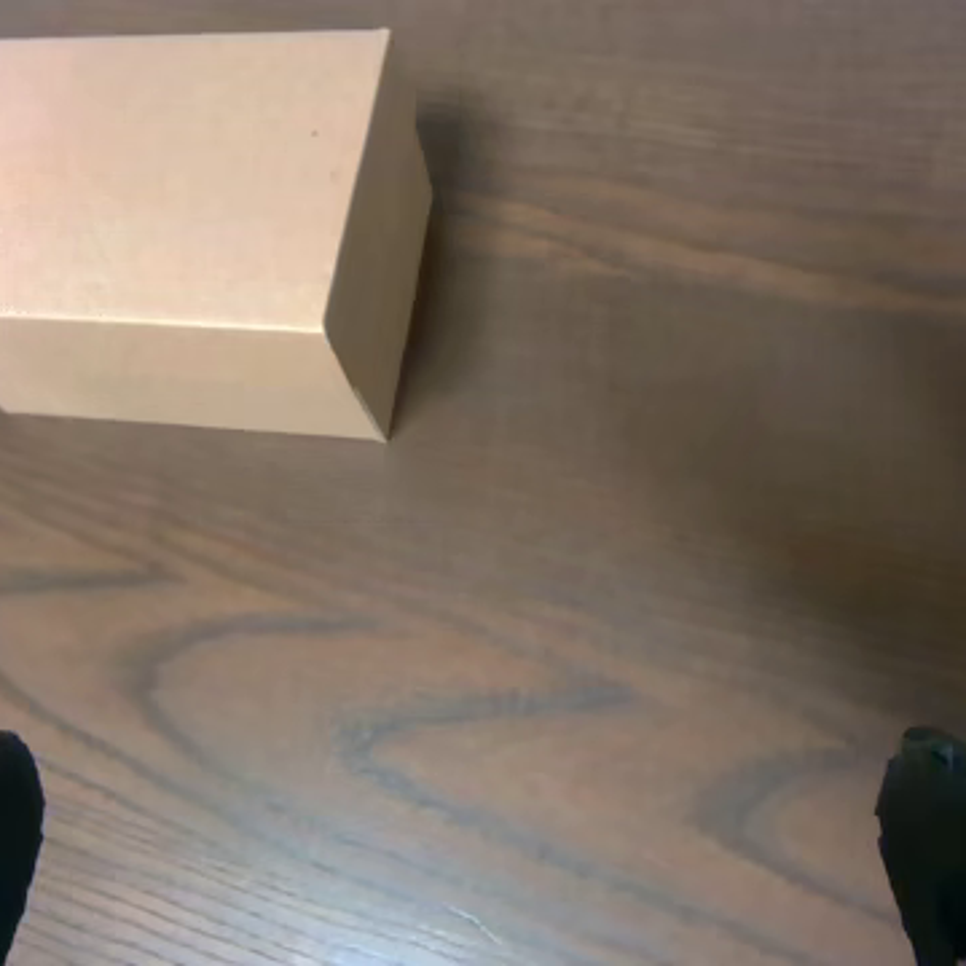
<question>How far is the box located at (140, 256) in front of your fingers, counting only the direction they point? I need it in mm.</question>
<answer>About 238 mm</answer>
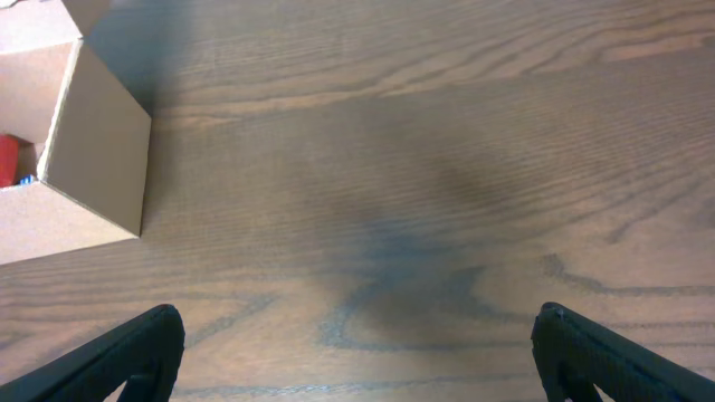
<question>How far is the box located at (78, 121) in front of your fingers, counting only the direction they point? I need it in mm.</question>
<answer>About 186 mm</answer>
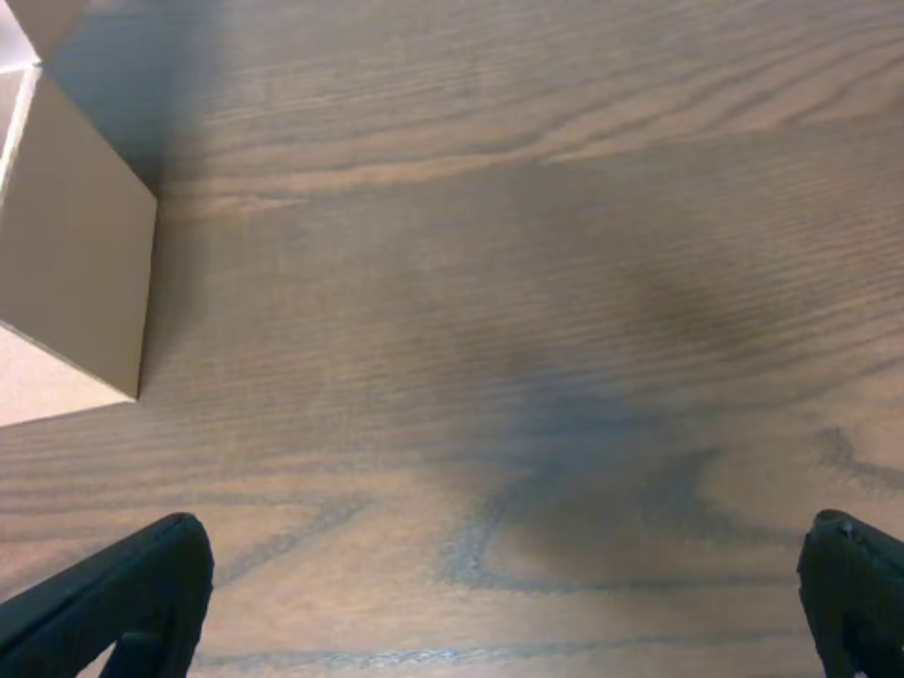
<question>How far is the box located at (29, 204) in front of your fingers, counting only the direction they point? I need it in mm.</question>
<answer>About 182 mm</answer>
